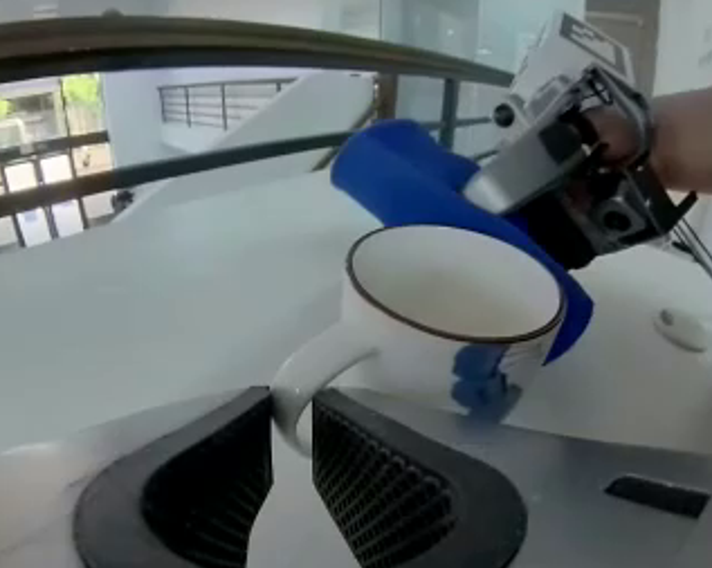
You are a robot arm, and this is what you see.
camera range to the handle at 299,407	10.4 centimetres
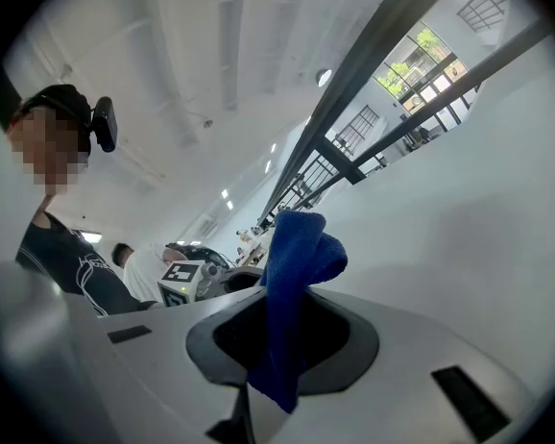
camera range to the spot at pixel 197,286	21.6 centimetres
